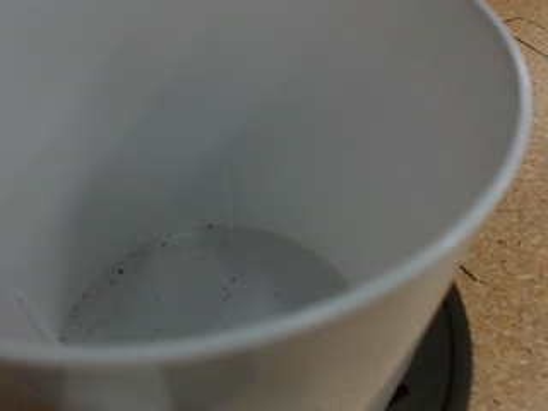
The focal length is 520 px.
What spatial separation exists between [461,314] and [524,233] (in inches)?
2.91

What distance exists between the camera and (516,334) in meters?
0.17

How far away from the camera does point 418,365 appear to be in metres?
0.12

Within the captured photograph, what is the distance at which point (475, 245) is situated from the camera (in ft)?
0.62

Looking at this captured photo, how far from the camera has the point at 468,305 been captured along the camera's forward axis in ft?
0.56

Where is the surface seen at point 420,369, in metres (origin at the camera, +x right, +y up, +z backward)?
(0.032, -0.039, -0.124)

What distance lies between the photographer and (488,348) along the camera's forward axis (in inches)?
6.34

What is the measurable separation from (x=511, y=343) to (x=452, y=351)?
46 mm

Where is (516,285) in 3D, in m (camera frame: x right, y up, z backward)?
(0.079, -0.027, -0.178)

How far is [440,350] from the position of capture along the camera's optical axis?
128mm

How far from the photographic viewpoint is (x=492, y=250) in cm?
18.8

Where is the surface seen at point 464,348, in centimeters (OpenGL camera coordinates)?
(4.5, -3.5, -12.9)

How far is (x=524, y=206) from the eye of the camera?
203 millimetres

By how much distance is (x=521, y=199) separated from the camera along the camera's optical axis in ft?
0.67
